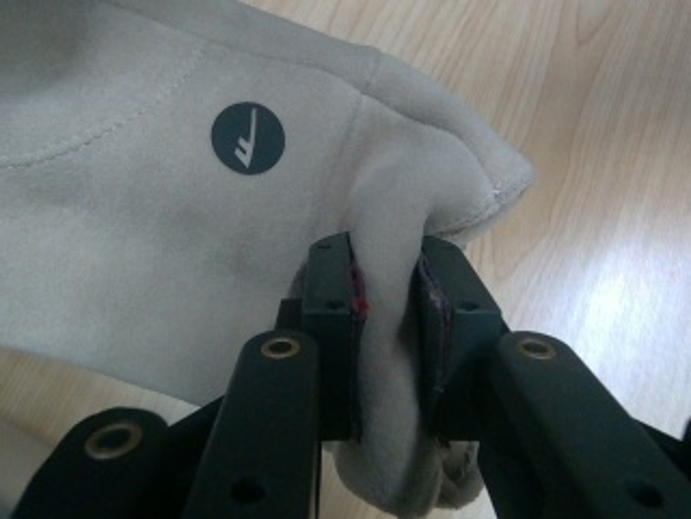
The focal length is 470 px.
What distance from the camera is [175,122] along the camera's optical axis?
0.473ft

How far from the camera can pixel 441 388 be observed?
0.080 meters

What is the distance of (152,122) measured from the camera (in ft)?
0.472

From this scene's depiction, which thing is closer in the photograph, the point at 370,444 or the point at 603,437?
the point at 603,437

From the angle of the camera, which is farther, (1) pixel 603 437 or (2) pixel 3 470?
(2) pixel 3 470

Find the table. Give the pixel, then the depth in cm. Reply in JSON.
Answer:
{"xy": [657, 163], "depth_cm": 20.6}

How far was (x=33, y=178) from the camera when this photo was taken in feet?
0.451

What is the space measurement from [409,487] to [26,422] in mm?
201

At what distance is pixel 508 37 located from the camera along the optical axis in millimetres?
235

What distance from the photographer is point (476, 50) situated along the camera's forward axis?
0.235 meters

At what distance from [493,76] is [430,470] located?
0.201 metres

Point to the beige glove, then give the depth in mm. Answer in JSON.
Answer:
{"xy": [93, 217], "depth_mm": 138}

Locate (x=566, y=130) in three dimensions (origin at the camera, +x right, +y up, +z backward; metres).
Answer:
(0.101, 0.059, -0.216)

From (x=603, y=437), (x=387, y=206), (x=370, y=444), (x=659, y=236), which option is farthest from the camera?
(x=659, y=236)

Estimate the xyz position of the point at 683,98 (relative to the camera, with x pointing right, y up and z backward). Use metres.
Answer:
(0.153, 0.073, -0.213)

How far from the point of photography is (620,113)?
215 millimetres

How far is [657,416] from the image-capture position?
0.176 metres

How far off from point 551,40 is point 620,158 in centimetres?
7.0

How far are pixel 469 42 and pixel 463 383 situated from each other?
21.0cm
